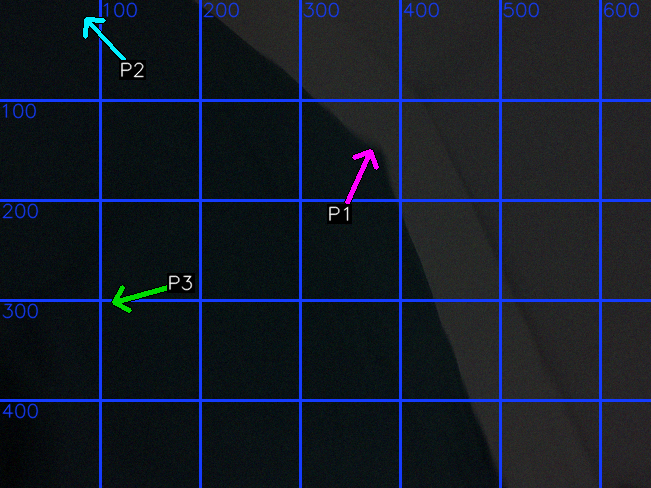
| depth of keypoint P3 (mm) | 329 |
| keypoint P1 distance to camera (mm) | 803 |
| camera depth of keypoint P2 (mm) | 461 |
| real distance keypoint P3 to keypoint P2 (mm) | 246 |
